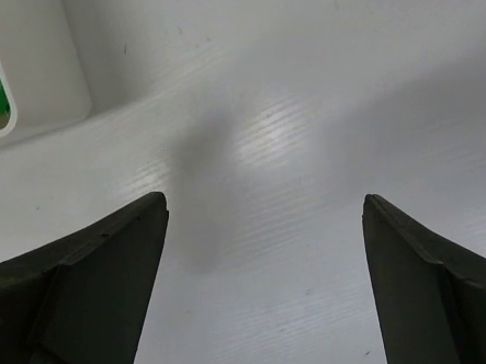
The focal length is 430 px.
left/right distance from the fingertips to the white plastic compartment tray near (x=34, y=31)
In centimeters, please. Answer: 15.8cm to the left
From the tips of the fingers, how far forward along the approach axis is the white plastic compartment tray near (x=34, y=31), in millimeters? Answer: roughly 158mm
